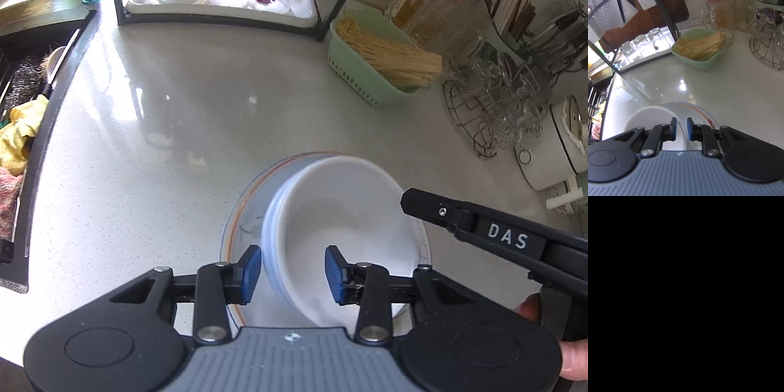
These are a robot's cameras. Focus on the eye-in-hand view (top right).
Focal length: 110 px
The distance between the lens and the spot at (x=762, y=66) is 10.6in.
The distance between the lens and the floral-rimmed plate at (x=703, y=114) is 8.4in.
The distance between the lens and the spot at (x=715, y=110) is 10.1in.
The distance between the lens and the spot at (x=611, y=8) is 7.4in.
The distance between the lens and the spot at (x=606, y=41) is 13.3in.
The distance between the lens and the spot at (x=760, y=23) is 8.4in.
